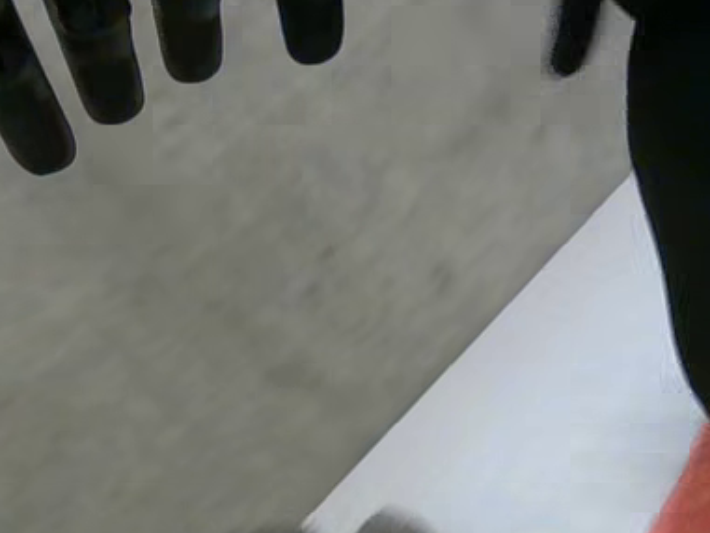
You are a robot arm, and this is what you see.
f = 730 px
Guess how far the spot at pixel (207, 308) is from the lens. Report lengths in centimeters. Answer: ~66.9 centimeters
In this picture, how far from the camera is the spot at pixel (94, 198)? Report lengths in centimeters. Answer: ~65.2 centimeters
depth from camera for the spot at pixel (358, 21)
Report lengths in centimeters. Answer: ~76.6 centimeters
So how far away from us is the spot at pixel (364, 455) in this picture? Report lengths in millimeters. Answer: ~696 millimeters
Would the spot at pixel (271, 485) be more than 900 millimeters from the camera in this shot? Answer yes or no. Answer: no
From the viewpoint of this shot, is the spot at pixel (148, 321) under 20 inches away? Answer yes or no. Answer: no
